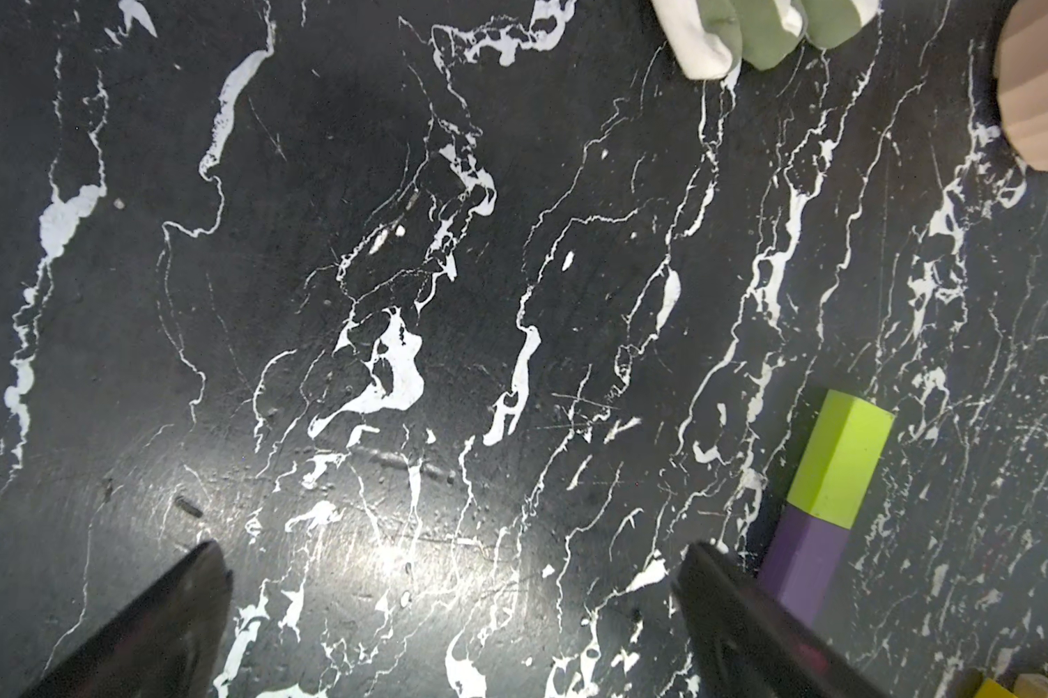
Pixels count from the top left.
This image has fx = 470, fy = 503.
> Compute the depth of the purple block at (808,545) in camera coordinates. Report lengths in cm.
23.5 centimetres
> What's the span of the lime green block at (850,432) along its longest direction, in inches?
2.3 inches
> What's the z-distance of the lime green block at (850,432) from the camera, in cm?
23.4 centimetres
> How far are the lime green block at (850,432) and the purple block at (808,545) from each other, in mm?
57 millimetres
